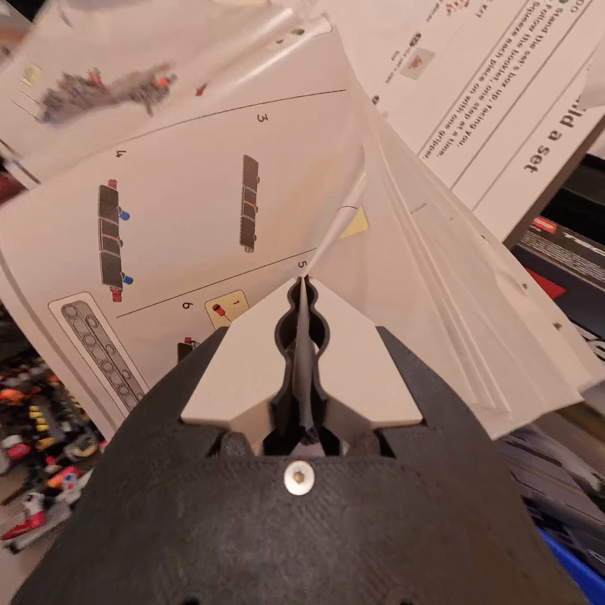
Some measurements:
> distance the white printed sheet @ (x=507, y=98) and the dark set box @ (x=563, y=248)
Tell me briefly.
About 95mm.
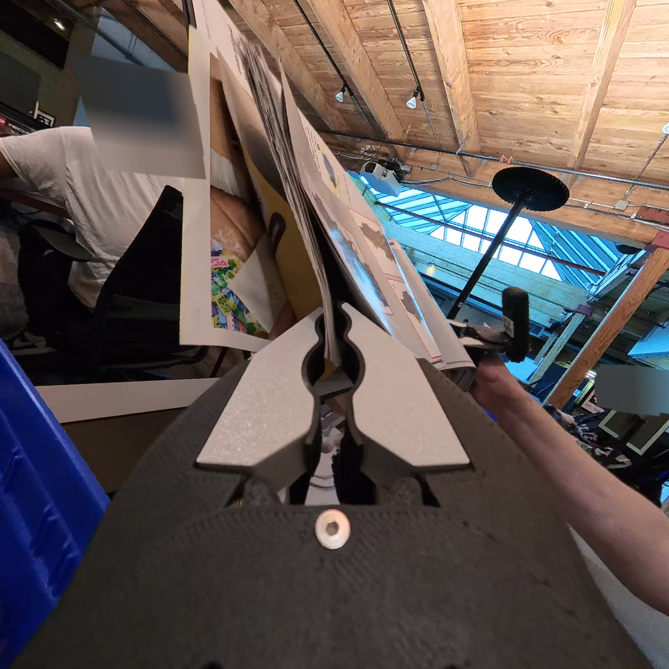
> distance the blue bin @ (x=29, y=507) and the spot at (x=318, y=111)
Tell me briefly.
About 5917mm.
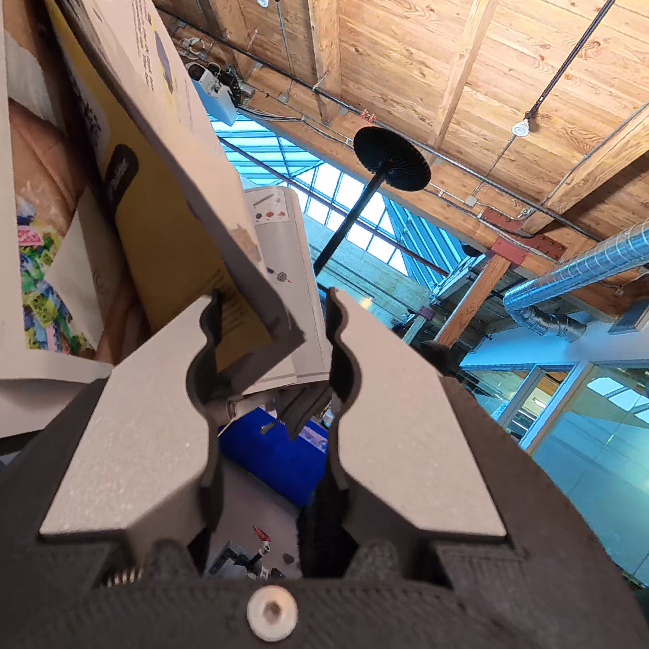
> distance the spot at (x=166, y=431) and the spot at (x=21, y=324)
Tell me briefly.
About 63mm.
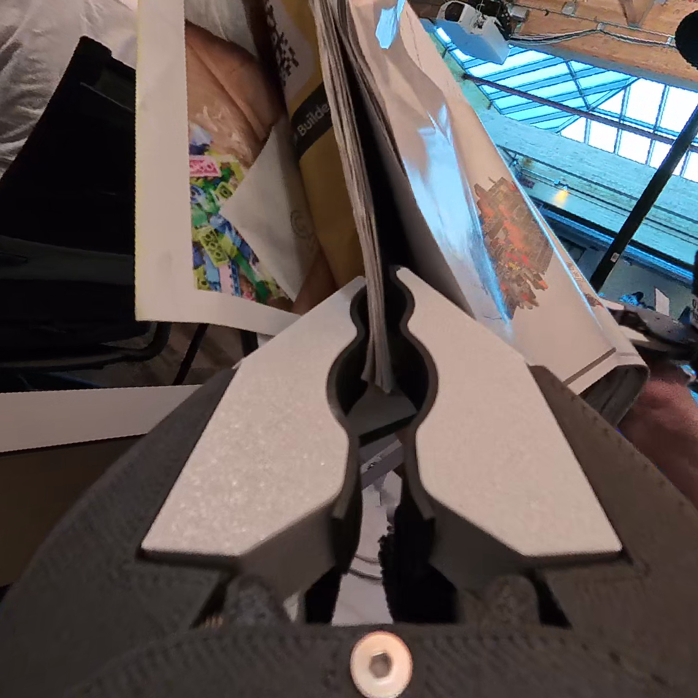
> distance the instruction booklet @ (x=356, y=92) and the white shirt @ (x=6, y=54)
Tell me briefly.
About 1114mm.
